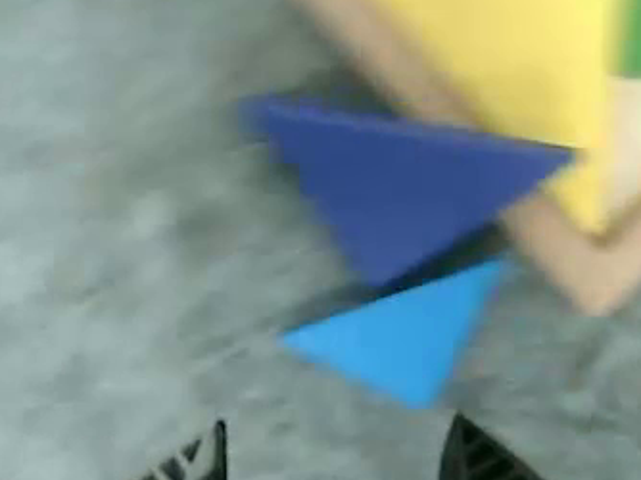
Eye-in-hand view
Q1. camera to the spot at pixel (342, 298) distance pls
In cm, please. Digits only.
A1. 17.1

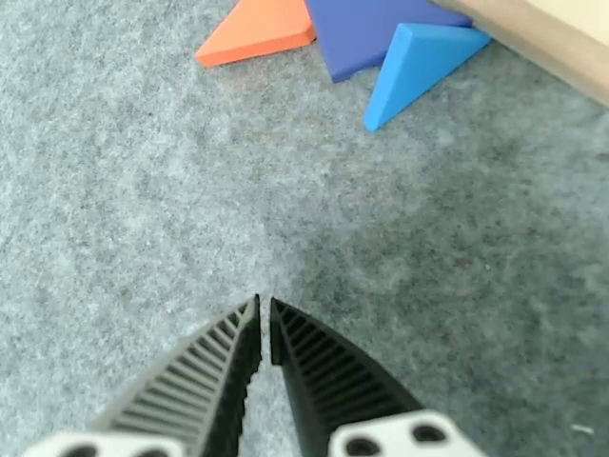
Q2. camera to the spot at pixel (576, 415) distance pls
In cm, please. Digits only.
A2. 10.3

